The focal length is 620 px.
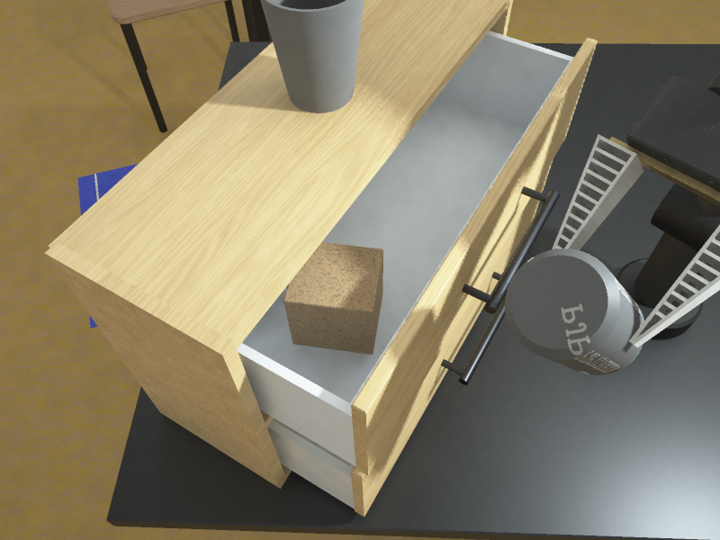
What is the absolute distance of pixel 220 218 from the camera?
1.662 feet

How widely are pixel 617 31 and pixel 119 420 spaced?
2.33m

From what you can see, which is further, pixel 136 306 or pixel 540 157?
pixel 540 157

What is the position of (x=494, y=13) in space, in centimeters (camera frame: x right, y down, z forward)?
(14.3, -27.2, 66.2)

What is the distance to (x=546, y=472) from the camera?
2.304ft

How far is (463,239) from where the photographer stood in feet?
1.66

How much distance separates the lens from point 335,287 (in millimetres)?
552

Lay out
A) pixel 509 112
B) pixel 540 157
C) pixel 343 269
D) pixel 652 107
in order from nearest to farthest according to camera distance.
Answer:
pixel 652 107 → pixel 343 269 → pixel 540 157 → pixel 509 112

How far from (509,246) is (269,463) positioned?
15.48 inches

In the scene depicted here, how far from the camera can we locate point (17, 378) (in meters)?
1.68

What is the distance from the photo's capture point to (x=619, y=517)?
2.207ft

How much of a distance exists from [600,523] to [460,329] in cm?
25.3

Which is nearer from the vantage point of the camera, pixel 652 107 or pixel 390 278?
pixel 652 107

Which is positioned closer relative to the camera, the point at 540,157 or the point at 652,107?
the point at 652,107

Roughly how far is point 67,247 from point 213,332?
14.9 centimetres

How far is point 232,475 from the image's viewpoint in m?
0.71

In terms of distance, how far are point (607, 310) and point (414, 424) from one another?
36.9 cm

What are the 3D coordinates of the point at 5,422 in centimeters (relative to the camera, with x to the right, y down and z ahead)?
(-91.7, 39.5, 161.2)

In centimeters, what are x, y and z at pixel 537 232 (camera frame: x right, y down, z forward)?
(16.9, -3.6, 59.3)

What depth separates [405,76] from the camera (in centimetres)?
60.6

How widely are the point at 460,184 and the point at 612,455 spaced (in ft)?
1.17

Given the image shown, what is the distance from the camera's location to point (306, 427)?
1.759ft

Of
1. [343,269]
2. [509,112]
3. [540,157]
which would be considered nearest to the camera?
[343,269]
